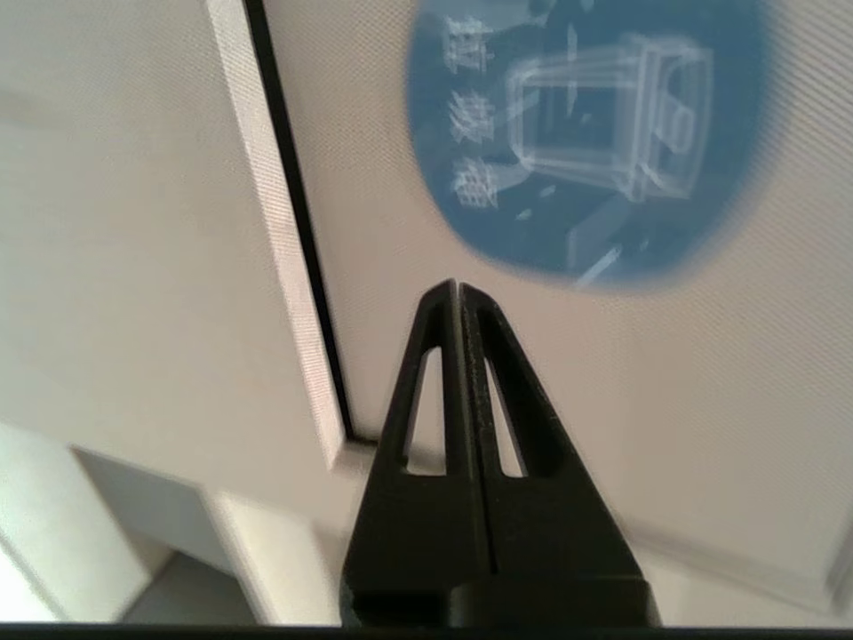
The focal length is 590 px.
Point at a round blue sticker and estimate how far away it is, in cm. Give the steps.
Location: (586, 99)
Edges: (413, 143), (755, 143)
Apparent size = 755 − 413 = 342 px
Physical size ≈ 9.1 cm
Distance = focal length × physical size / apparent size = 590 × 9.1 / 342 = 15.7 cm
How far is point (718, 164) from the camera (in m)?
0.140
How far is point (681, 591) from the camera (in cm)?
22.5
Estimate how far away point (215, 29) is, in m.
0.176
